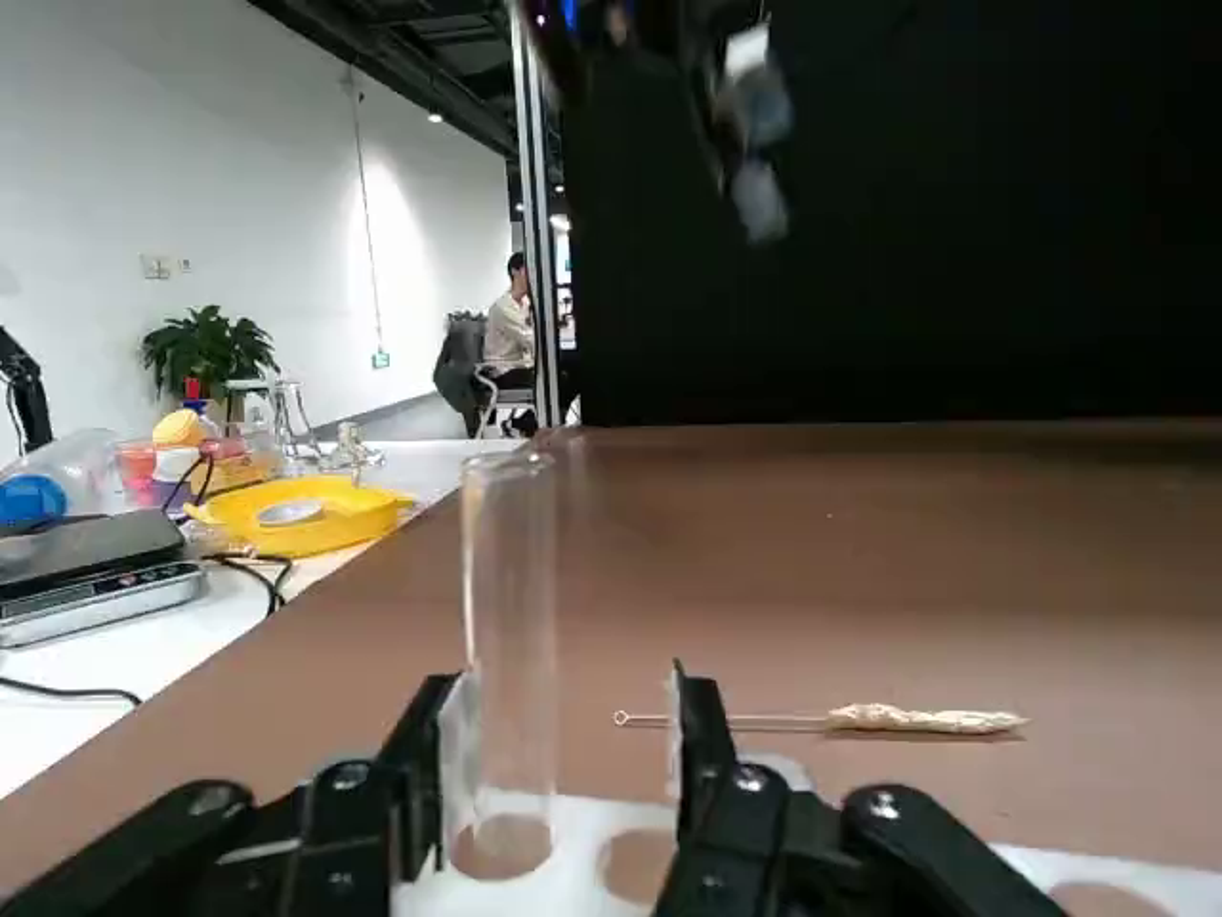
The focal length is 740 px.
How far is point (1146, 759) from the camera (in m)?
0.324
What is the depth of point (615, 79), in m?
1.172
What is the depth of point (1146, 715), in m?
0.356
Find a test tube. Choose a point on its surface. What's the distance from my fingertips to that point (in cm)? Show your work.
Where the fingertips would meet: at (575, 709), depth ≈ 15.6 cm
Test tube: at (506, 488), depth ≈ 16.1 cm
Ahead = object depth - fingertip depth = 16.1 - 15.6 = 0.5 cm
Right of the fingertips ≈ -1.5 cm
Down from the fingertips ≈ -4.6 cm
Straight-line distance = √(ahead² + right² + down²) = √(0.5² + (-1.5)² + (-4.6)²) = 4.9 cm
